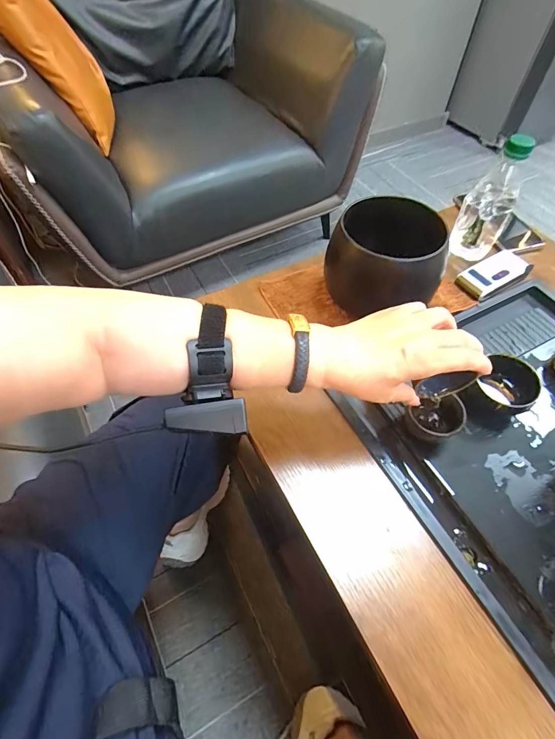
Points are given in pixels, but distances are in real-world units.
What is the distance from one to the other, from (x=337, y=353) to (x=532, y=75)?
2.210 m

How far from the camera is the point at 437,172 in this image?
1.829 metres

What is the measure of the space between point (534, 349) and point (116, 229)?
3.235 feet

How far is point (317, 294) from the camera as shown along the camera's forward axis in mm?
556

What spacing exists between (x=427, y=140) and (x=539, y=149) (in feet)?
1.840

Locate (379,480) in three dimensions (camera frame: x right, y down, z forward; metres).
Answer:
(0.110, 0.119, 0.411)

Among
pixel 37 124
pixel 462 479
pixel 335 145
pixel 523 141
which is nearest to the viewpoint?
pixel 462 479

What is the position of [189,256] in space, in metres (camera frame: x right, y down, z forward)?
(-0.261, -0.336, 1.135)

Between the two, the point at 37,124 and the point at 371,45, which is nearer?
the point at 37,124

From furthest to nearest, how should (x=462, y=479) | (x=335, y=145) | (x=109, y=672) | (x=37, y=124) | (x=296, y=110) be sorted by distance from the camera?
(x=296, y=110)
(x=335, y=145)
(x=37, y=124)
(x=462, y=479)
(x=109, y=672)

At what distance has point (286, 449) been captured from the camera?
43.0 cm

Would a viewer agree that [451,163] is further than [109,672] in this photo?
Yes

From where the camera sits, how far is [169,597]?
2.615ft

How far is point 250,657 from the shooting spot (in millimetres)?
743

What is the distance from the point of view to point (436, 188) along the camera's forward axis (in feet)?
5.897

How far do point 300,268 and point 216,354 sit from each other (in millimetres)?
322

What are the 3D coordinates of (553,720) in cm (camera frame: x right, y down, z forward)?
(21.8, 27.8, 30.4)

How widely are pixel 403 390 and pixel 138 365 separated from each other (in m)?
0.241

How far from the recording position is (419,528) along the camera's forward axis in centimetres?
38.1

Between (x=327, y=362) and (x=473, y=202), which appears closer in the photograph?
(x=327, y=362)

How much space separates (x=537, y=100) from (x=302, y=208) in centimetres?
143.3

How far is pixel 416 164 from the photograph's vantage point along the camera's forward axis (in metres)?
1.856

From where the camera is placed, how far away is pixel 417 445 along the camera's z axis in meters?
0.445
